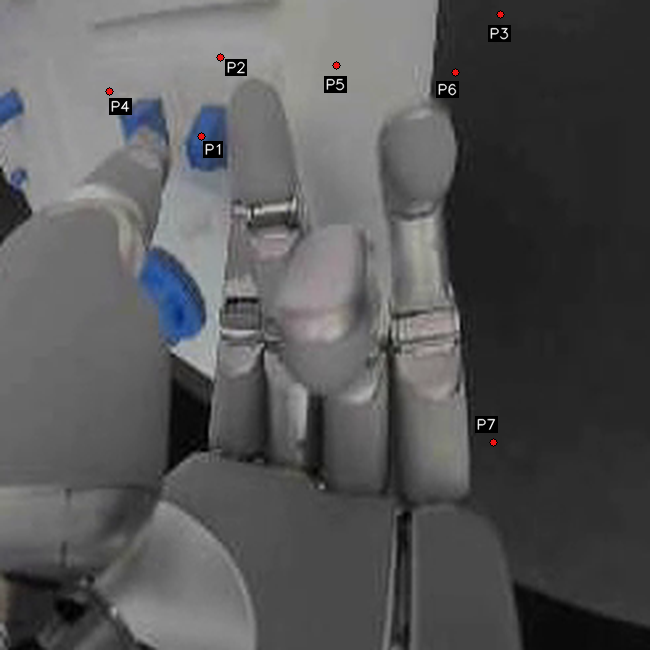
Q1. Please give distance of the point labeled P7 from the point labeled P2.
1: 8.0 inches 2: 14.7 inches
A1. 1: 8.0 inches

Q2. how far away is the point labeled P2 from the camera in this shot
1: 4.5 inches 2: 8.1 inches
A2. 1: 4.5 inches

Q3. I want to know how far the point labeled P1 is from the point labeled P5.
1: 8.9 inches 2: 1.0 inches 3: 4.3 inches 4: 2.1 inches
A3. 4: 2.1 inches

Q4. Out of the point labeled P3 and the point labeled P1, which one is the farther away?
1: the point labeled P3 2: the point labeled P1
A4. 2: the point labeled P1

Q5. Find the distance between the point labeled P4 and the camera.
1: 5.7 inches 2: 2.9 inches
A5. 1: 5.7 inches

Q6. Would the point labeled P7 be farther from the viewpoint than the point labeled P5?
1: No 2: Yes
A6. 2: Yes

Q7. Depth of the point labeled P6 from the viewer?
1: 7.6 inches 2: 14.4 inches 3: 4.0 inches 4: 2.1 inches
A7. 3: 4.0 inches

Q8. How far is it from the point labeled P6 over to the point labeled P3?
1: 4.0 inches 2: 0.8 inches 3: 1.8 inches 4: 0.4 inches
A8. 2: 0.8 inches

